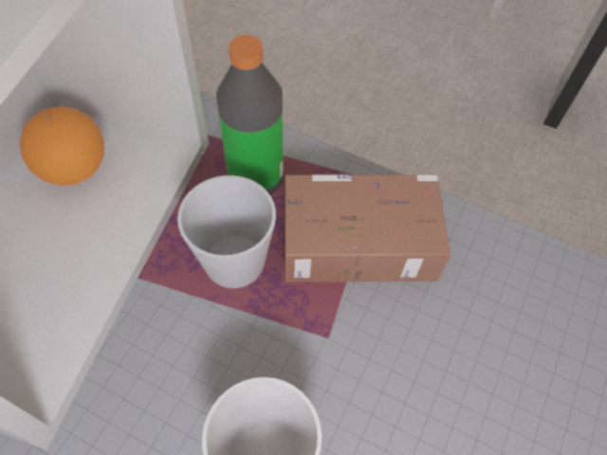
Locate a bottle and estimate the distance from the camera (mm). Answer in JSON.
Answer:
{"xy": [251, 116], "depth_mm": 540}

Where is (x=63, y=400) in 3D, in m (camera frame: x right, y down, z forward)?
(-0.216, 0.156, 0.520)

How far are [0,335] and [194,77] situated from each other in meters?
0.32

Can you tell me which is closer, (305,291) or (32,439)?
(32,439)

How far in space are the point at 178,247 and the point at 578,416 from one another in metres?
0.43

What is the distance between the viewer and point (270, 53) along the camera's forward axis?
6.291 ft

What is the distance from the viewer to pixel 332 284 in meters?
0.60

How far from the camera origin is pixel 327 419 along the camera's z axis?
534 mm

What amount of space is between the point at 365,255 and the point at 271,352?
0.13m

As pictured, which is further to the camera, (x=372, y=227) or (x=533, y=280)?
(x=533, y=280)

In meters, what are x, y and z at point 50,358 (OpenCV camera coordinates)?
(-0.236, 0.123, 0.539)

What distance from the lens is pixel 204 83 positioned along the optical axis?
1.84 m

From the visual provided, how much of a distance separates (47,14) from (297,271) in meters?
0.33

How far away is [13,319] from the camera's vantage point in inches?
21.96

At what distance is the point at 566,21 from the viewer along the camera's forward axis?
6.677ft

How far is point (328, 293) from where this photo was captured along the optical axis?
599 millimetres

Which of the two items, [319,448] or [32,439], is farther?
[32,439]

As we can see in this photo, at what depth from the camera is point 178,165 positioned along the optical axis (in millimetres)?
657
